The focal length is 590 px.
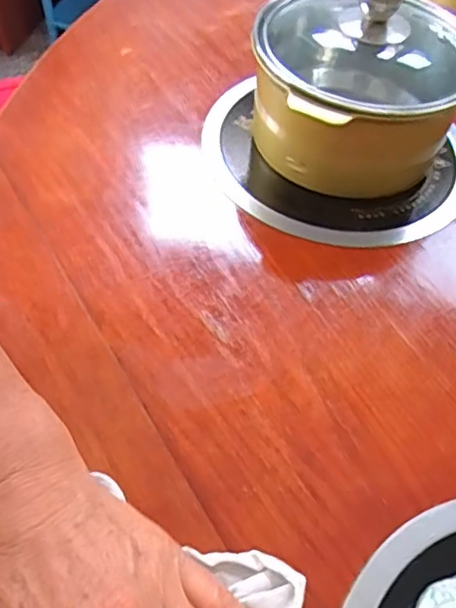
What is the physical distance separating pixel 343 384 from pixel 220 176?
0.197 metres

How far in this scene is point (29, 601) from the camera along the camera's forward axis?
0.752 ft

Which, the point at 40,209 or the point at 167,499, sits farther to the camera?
the point at 40,209

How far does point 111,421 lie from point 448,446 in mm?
191

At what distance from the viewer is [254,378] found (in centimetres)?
35.7

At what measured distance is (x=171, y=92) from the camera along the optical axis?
51.4 cm

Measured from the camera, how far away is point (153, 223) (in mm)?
426

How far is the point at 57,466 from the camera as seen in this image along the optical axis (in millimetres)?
261

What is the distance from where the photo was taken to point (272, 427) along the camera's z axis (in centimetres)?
33.9

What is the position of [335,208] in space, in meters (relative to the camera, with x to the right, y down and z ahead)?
(0.082, -0.073, 0.453)

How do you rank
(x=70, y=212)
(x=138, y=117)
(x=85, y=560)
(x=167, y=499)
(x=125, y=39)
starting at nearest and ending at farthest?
(x=85, y=560) → (x=167, y=499) → (x=70, y=212) → (x=138, y=117) → (x=125, y=39)

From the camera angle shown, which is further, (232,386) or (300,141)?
(300,141)

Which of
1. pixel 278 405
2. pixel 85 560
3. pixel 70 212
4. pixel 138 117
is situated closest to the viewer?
pixel 85 560

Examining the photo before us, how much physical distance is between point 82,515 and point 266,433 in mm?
119

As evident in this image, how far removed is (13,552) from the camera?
0.237 m

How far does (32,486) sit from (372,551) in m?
0.170

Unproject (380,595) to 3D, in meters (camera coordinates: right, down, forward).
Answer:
(0.074, 0.142, 0.288)

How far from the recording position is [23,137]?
0.472 metres

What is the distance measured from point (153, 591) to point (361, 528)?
11.9 cm

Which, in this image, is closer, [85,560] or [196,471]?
[85,560]

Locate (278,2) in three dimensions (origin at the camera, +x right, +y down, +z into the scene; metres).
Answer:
(0.038, -0.227, 0.447)

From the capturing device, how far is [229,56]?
552 millimetres
